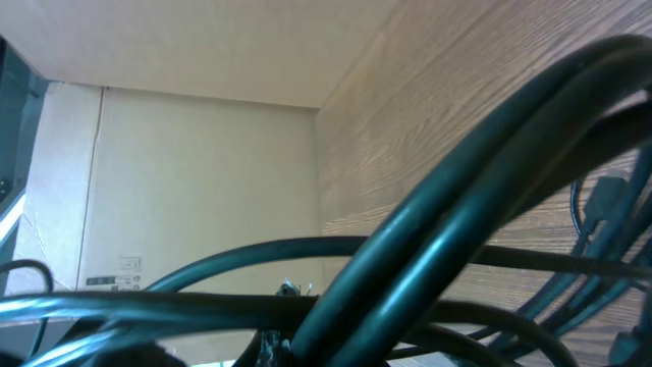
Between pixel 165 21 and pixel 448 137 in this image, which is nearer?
pixel 448 137

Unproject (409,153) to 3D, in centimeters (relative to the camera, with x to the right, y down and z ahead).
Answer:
(15.5, -5.1, 60.1)

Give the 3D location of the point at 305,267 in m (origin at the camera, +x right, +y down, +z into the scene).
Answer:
(-0.057, 0.270, 1.041)

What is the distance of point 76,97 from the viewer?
921 millimetres

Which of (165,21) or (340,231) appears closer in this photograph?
(165,21)

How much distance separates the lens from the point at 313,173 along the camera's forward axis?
1126 millimetres

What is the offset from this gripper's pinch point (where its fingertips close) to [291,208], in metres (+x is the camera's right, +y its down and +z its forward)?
(-0.102, 0.052, 0.980)

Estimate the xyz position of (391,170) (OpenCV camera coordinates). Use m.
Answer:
(0.136, -0.022, 0.660)

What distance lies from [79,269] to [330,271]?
0.66 meters

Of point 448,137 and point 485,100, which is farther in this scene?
point 448,137

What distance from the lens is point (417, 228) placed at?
0.06m

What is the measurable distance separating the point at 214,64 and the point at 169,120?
281 mm

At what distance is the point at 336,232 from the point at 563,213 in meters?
0.66

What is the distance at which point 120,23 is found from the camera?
659 mm

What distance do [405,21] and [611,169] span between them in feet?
1.44

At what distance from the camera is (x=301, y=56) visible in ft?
2.64

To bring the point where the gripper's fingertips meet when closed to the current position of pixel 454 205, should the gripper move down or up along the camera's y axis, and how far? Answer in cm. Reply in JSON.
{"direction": "up", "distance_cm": 3.1}

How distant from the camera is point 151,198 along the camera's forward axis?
0.93 meters

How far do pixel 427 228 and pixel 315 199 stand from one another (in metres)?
1.05

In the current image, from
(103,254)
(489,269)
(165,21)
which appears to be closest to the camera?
(489,269)

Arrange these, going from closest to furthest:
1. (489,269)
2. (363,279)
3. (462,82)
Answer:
(363,279)
(489,269)
(462,82)

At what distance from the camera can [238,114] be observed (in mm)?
1072

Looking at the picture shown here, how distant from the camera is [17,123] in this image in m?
2.61

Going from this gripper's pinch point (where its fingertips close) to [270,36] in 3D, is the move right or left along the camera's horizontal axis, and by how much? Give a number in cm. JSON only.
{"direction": "left", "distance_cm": 11.5}

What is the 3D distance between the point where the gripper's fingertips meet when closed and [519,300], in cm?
38.4

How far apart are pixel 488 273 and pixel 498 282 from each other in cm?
1.8

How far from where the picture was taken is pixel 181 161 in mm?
983
